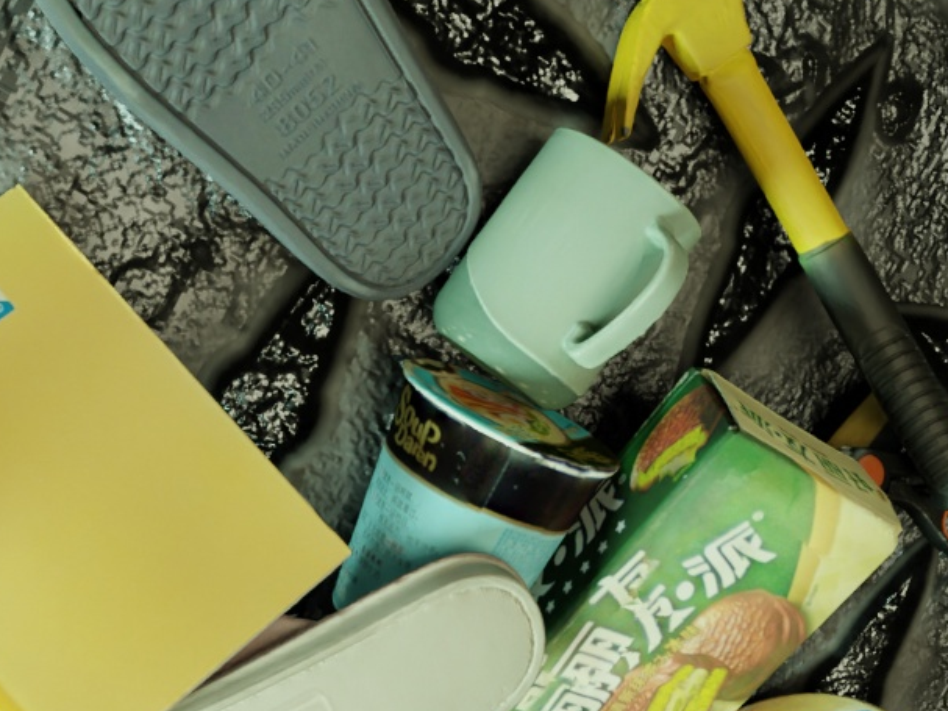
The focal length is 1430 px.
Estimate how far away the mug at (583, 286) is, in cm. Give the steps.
Edges: (645, 172), (496, 375)
Actual size ≈ 11.3 cm
Size in pixels = √((645 - 496)² + (375 - 172)²) = 252 px
Depth = focal length × actual size / size in pixels = 1430 × 11.3 / 252 = 64.1 cm
